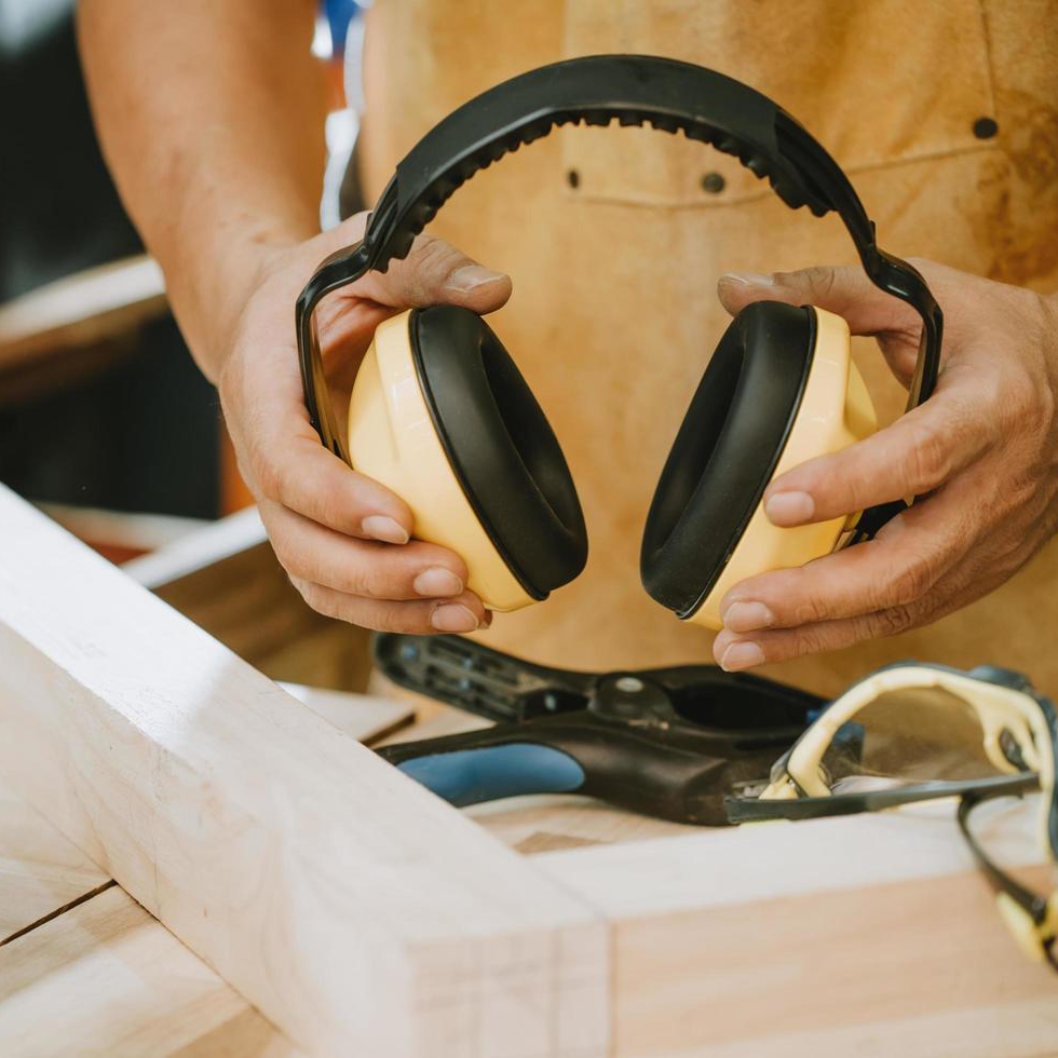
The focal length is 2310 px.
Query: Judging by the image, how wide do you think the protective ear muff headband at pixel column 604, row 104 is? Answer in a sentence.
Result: The real-world width of the protective ear muff headband at pixel column 604, row 104 is close to 6.3 inches.
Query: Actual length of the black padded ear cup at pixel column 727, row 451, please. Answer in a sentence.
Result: The overall length of the black padded ear cup at pixel column 727, row 451 works out to 4.0 inches.
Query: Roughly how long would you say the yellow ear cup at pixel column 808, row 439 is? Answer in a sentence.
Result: Along its longest axis, the yellow ear cup at pixel column 808, row 439 measures 4.1 inches.
